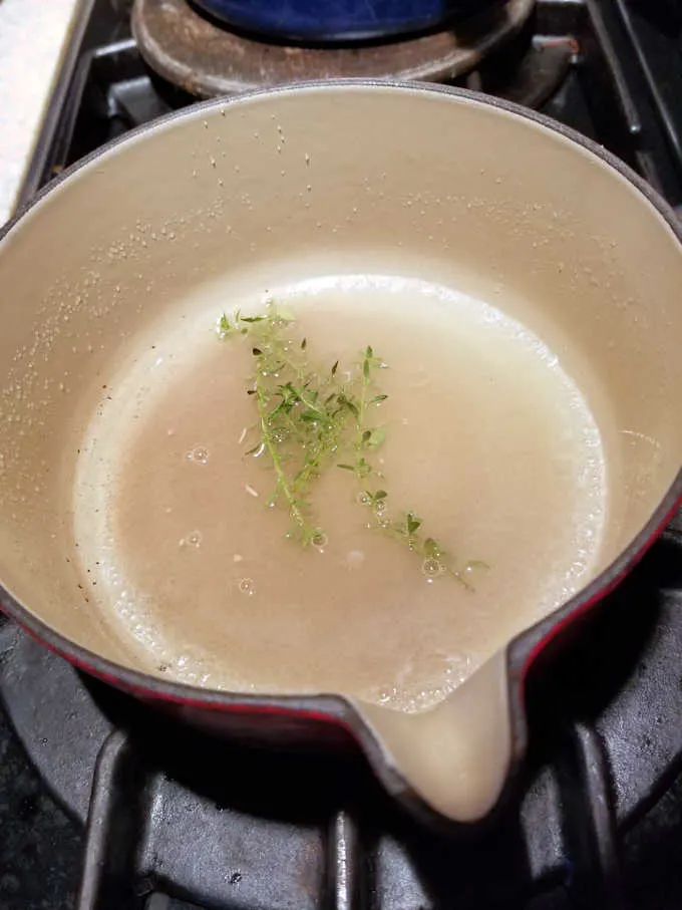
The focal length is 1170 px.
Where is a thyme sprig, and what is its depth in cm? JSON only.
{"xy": [323, 433], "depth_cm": 30.7}
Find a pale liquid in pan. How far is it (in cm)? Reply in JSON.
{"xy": [360, 582], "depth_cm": 28.1}
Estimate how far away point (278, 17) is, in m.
0.321
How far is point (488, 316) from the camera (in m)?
0.330
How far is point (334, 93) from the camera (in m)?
0.295
